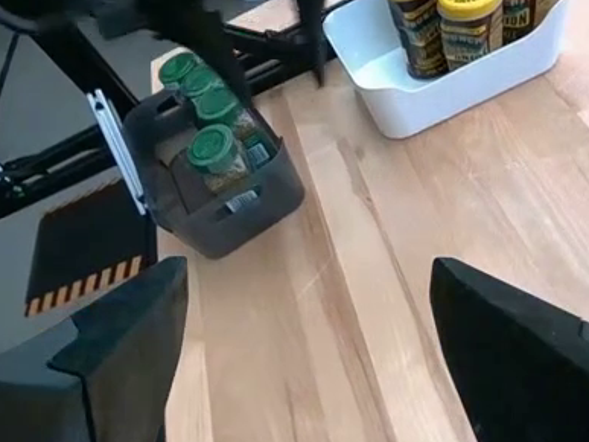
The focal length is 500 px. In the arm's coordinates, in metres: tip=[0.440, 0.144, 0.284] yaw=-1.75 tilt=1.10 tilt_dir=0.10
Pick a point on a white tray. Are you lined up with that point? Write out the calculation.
White tray: at (410, 104)
Where the gripper would land, going straight down: below the picture
Offset right in the picture: about 0.012 m
Offset up in the picture: about 0.282 m
Picture right, in the arm's axes = (cos(yaw), sin(yaw)) = (cos(-1.75), sin(-1.75)) = (-0.178, -0.984)
Picture up, in the arm's axes = (-sin(yaw), cos(yaw)) = (0.984, -0.178)
Move = offset right * picture right + offset up * picture up = 0.012 * (-0.178, -0.984) + 0.282 * (0.984, -0.178) = (0.275, -0.062) m
New position = tip + move = (0.440, 0.144) + (0.275, -0.062) = (0.715, 0.082) m
Distance to move = sqrt(0.275^2 + (-0.062)^2) = 0.282 m
Lined up (within 0.02 m)? 0.282 >= 0.02, so no
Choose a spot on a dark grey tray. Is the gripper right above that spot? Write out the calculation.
Dark grey tray: at (191, 212)
Where the gripper would land, going straight down: below the picture
Offset right in the picture: about -0.187 m
Offset up in the picture: about 0.203 m
Picture right, in the arm's axes = (cos(yaw), sin(yaw)) = (cos(-1.75), sin(-1.75)) = (-0.178, -0.984)
Picture up, in the arm's axes = (-sin(yaw), cos(yaw)) = (0.984, -0.178)
Move = offset right * picture right + offset up * picture up = -0.187 * (-0.178, -0.984) + 0.203 * (0.984, -0.178) = (0.233, 0.148) m
New position = tip + move = (0.440, 0.144) + (0.233, 0.148) = (0.673, 0.292) m
Distance to move = sqrt(0.233^2 + 0.148^2) = 0.276 m
Lined up (within 0.02 m)? 0.276 >= 0.02, so no
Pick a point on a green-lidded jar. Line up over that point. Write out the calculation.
Green-lidded jar: at (221, 110)
Where the gripper would land, going straight down: below the picture
Offset right in the picture: about -0.136 m
Offset up in the picture: about 0.271 m
Picture right, in the arm's axes = (cos(yaw), sin(yaw)) = (cos(-1.75), sin(-1.75)) = (-0.178, -0.984)
Picture up, in the arm's axes = (-sin(yaw), cos(yaw)) = (0.984, -0.178)
Move = offset right * picture right + offset up * picture up = -0.136 * (-0.178, -0.984) + 0.271 * (0.984, -0.178) = (0.291, 0.086) m
New position = tip + move = (0.440, 0.144) + (0.291, 0.086) = (0.731, 0.230) m
Distance to move = sqrt(0.291^2 + 0.086^2) = 0.303 m
Lined up to begin with (within 0.02 m)? 0.303 >= 0.02, so no
